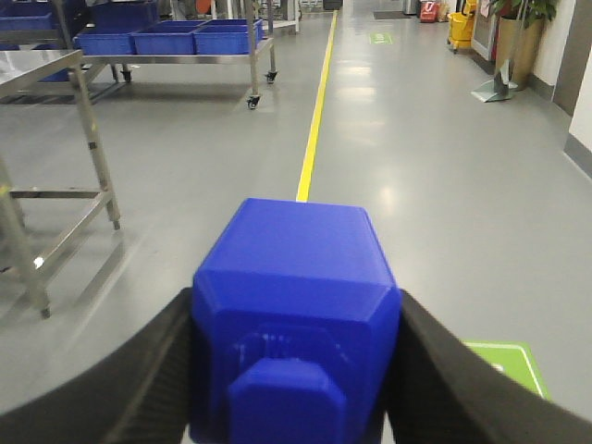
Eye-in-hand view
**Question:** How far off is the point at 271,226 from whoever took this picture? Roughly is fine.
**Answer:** Depth: 14 cm.

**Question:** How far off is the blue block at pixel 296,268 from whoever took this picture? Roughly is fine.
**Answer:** Depth: 11 cm.

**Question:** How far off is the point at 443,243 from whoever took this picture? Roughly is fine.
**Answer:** Depth: 190 cm.

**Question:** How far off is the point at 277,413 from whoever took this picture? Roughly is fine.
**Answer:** Depth: 9 cm.

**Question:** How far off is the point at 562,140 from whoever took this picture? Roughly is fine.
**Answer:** Depth: 278 cm.

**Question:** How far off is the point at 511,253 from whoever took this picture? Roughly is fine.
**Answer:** Depth: 183 cm.

